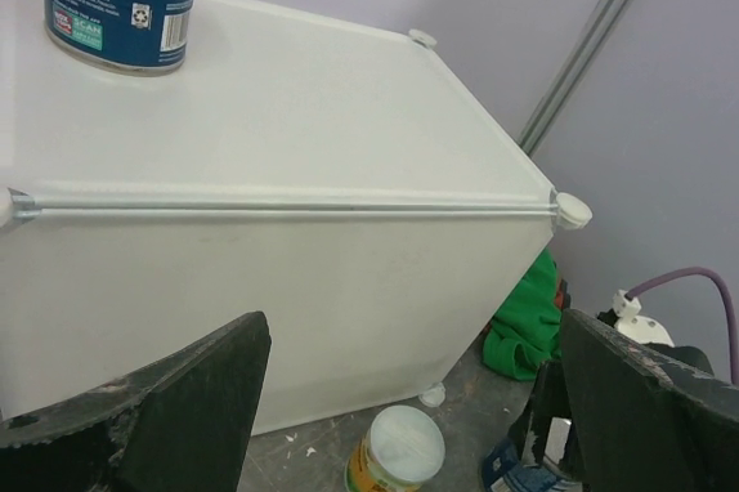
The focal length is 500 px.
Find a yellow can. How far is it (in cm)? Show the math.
Location: (402, 451)
Edge pixels: (367, 434), (419, 486)
Size in the image = √((419 − 367)² + (486 − 434)²) = 74 px
True size ≈ 6.5 cm
Distance from the camera = focal length × true size / size in the image = 500 × 6.5 / 74 = 43.9 cm
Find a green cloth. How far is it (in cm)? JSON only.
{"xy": [522, 340], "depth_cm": 70.1}
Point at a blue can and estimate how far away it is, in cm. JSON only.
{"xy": [119, 3], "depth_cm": 29.7}
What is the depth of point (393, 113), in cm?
43.5
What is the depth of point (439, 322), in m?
0.487
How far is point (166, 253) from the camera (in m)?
0.275
